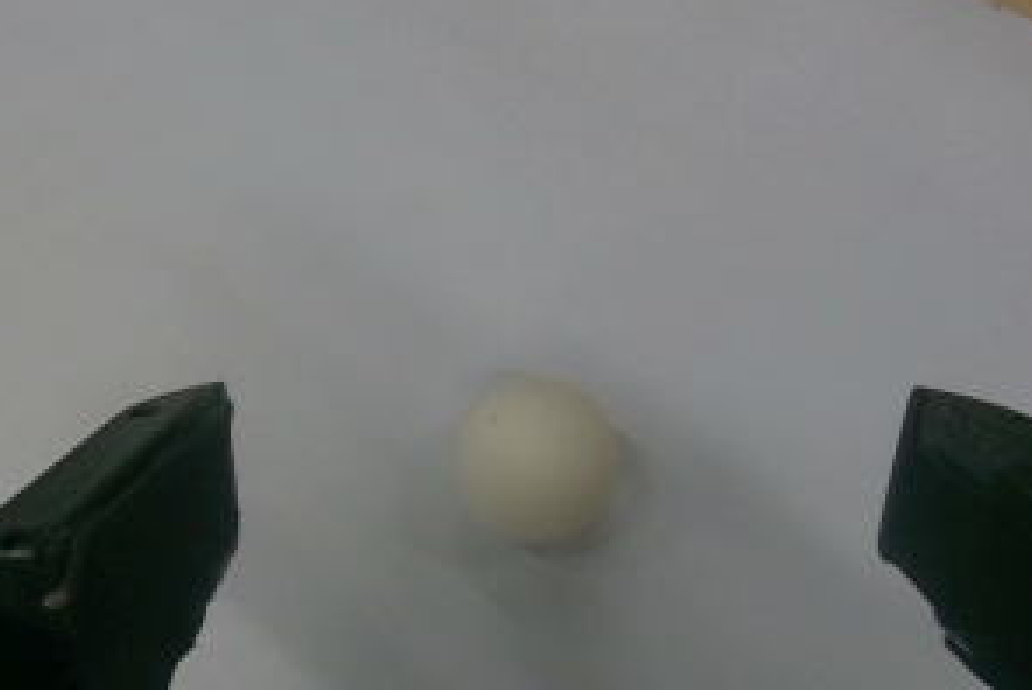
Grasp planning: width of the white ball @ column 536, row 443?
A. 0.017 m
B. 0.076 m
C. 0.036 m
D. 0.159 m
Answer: C
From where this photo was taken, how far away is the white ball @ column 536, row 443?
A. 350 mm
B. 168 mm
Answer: B
